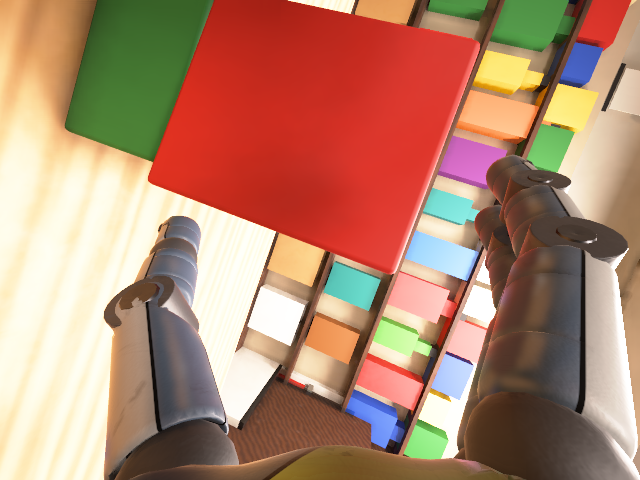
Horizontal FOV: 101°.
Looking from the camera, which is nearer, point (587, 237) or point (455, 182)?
point (587, 237)

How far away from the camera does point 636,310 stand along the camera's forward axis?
1926 mm

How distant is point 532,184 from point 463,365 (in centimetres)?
229.4

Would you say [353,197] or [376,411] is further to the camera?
[376,411]

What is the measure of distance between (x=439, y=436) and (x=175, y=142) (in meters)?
2.549

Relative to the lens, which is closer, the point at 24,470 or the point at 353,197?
the point at 353,197

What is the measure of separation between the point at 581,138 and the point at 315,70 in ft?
8.288

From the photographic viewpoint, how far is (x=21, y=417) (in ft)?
1.059

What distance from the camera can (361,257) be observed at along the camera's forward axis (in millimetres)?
193

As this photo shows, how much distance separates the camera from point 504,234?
0.338 ft

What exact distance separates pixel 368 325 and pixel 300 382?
0.756 meters

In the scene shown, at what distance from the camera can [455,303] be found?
1.950 meters

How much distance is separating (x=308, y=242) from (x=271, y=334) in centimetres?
217.7

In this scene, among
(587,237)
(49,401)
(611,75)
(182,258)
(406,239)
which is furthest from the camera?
(611,75)

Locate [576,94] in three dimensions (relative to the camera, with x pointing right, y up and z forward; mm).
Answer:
(1704, 967, 1772)

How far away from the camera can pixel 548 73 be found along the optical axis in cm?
187.2

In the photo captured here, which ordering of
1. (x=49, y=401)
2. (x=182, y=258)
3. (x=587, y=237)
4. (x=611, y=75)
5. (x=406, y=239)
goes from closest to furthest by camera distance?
(x=587, y=237) < (x=182, y=258) < (x=406, y=239) < (x=49, y=401) < (x=611, y=75)

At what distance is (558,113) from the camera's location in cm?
179.4

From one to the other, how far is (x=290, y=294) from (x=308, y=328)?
320 mm

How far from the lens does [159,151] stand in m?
0.225

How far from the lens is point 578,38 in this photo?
1.776 meters

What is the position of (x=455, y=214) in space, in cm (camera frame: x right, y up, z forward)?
(97.1, 18.3, 191.1)

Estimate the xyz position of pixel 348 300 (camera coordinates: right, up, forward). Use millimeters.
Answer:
(223, -474, 2090)
